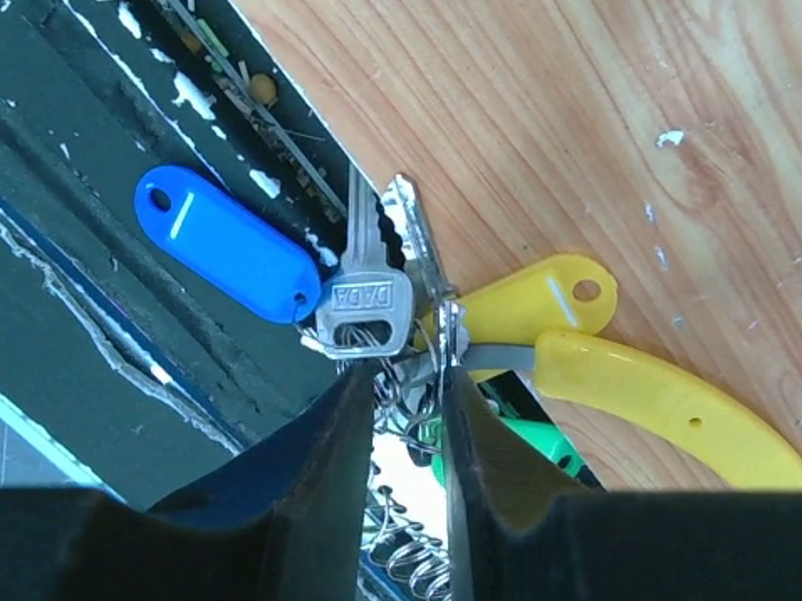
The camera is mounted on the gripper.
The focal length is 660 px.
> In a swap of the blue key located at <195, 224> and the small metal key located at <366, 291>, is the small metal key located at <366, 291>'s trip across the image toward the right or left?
left
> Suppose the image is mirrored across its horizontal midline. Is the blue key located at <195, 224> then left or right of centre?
left
